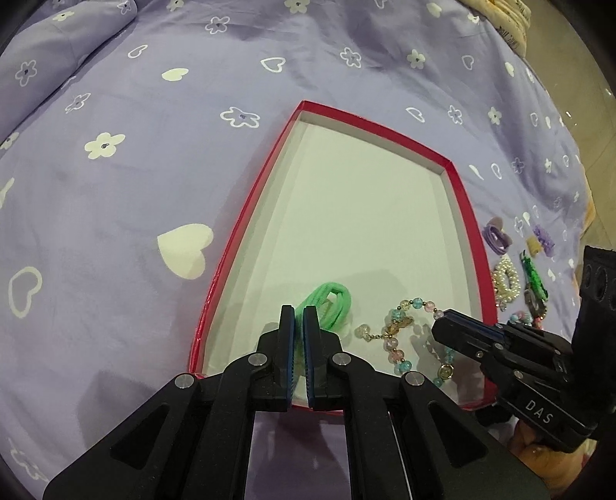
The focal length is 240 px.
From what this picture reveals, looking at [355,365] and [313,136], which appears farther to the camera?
[313,136]

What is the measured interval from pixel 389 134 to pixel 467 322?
23.2cm

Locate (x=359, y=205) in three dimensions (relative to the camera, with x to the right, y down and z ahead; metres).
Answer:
(0.055, -0.042, 0.203)

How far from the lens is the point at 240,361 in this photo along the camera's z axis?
7.7 centimetres

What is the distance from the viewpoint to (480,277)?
0.568ft

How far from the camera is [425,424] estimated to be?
0.045 meters

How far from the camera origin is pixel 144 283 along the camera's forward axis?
119 mm

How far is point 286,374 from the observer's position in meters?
0.073

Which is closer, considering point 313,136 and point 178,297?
point 178,297

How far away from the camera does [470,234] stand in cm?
20.1

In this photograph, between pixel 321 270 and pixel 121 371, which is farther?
pixel 321 270

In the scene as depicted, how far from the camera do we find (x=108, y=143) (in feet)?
0.502

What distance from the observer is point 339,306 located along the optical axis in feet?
0.453

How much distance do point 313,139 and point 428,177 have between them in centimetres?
15.5

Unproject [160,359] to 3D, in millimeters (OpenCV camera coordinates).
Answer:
(-73, 57, 103)

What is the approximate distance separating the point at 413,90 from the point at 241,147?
0.365 m

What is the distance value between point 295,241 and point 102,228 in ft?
0.459
